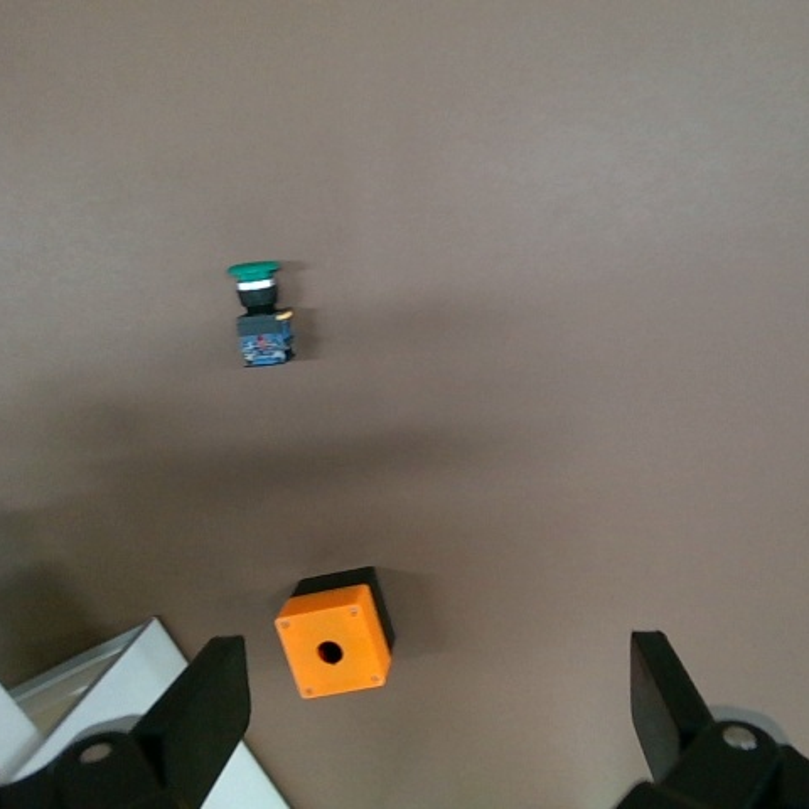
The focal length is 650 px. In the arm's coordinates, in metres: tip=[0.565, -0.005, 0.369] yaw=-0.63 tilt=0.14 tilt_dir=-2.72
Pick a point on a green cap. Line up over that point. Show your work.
Green cap: at (260, 270)
Spot straight below the gripper: (496, 371)
Offset right in the image ~ -0.177 m
Offset up in the image ~ 0.083 m
Image right, in the arm's axes = (cos(yaw), sin(yaw)) = (cos(-0.63), sin(-0.63)) = (0.808, -0.589)
Image up, in the arm's axes = (-sin(yaw), cos(yaw)) = (0.589, 0.808)
Move = offset right * image right + offset up * image up = -0.177 * (0.808, -0.589) + 0.083 * (0.589, 0.808) = (-0.094, 0.171) m
Target = tip + move = (0.565, -0.005) + (-0.094, 0.171) = (0.471, 0.166) m
Length of the move = sqrt((-0.094)**2 + 0.171**2) = 0.195 m
Lined up before moving (within 0.02 m)? 0.195 >= 0.02, so no
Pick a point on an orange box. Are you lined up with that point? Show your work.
Orange box: at (334, 627)
Spot straight below the gripper: (496, 371)
Offset right in the image ~ -0.128 m
Offset up in the image ~ -0.199 m
Image right, in the arm's axes = (cos(yaw), sin(yaw)) = (cos(-0.63), sin(-0.63)) = (0.808, -0.589)
Image up, in the arm's axes = (-sin(yaw), cos(yaw)) = (0.589, 0.808)
Move = offset right * image right + offset up * image up = -0.128 * (0.808, -0.589) + (-0.199) * (0.589, 0.808) = (-0.221, -0.085) m
Target = tip + move = (0.565, -0.005) + (-0.221, -0.085) = (0.344, -0.090) m
Length of the move = sqrt((-0.221)**2 + (-0.085)**2) = 0.237 m
Lined up (within 0.02 m)? 0.237 >= 0.02, so no
